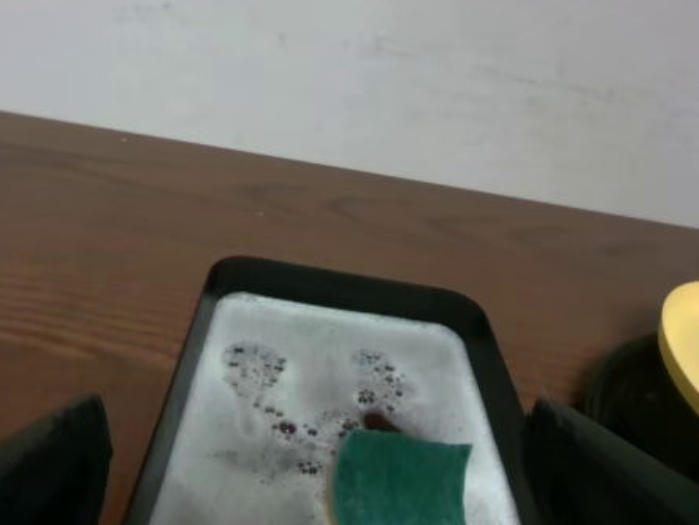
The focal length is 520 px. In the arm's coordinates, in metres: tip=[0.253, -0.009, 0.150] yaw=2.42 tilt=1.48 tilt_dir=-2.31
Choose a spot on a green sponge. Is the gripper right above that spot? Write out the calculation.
Green sponge: at (400, 475)
Where the gripper would land: below the picture
Gap right in the picture ≈ 0.069 m
Gap up in the picture ≈ 0.088 m
Picture right, in the arm's axes = (cos(yaw), sin(yaw)) = (cos(2.42), sin(2.42)) = (-0.751, 0.661)
Picture up, in the arm's axes = (-sin(yaw), cos(yaw)) = (-0.661, -0.751)
Move = gap right · picture right + gap up · picture up = 0.069 · (-0.751, 0.661) + 0.088 · (-0.661, -0.751) = (-0.110, -0.020) m
New position = tip + move = (0.253, -0.009) + (-0.110, -0.020) = (0.143, -0.029) m
Length of the move = √((-0.110)² + (-0.020)²) = 0.112 m
Lined up (within 0.02 m)? 0.112 ≥ 0.02, so no
